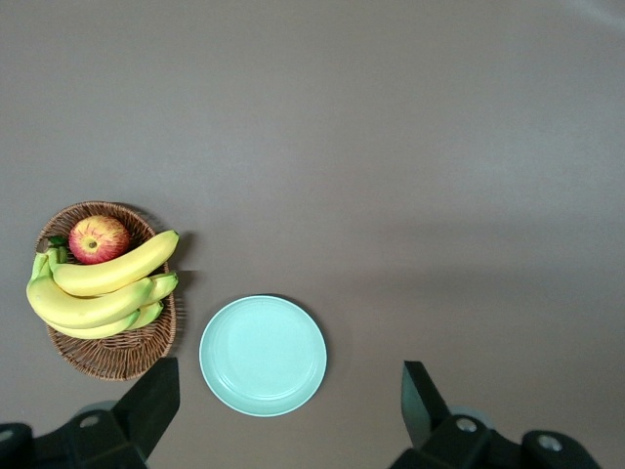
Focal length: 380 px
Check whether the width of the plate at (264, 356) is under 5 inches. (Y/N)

N

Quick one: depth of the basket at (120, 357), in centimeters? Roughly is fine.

about 60 centimeters

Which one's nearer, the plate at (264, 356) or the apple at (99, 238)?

the apple

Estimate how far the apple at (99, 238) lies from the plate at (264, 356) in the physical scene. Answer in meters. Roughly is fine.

about 0.30 meters

